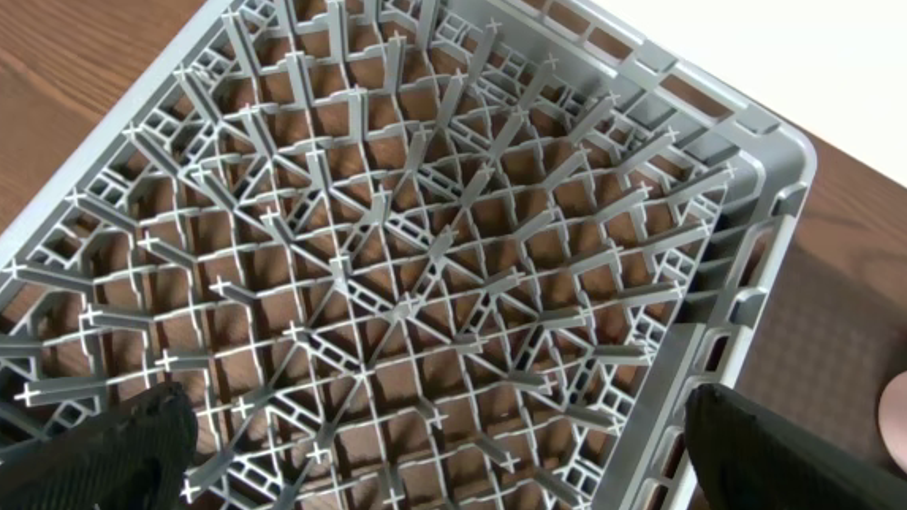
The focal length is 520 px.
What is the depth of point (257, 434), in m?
0.385
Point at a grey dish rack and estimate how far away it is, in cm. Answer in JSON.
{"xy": [417, 216], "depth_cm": 43.6}
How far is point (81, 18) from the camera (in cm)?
44.2
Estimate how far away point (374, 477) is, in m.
0.391
